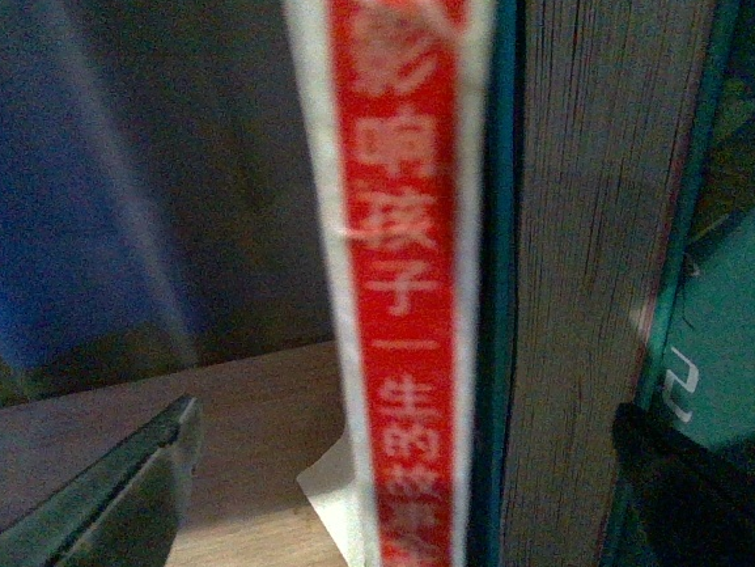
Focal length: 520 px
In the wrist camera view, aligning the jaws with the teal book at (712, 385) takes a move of 0.067 meters to the right and 0.000 meters up.
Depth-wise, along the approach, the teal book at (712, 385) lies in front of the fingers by 0.010 meters.
